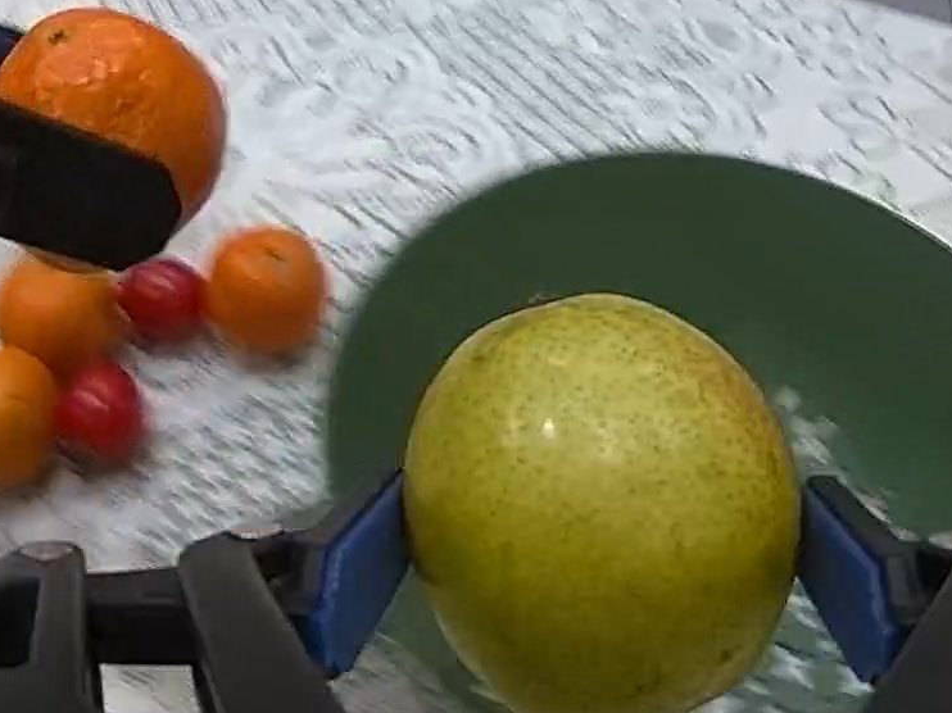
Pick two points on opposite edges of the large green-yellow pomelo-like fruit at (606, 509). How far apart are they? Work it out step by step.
Physical size: about 5.4 cm
Opposite edges: (422, 577), (785, 445)
Size in pixels = sqrt((785 - 422)^2 + (577 - 445)^2) = 386 px
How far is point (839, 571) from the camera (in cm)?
11.4
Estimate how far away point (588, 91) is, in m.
0.468
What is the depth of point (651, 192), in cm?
30.5
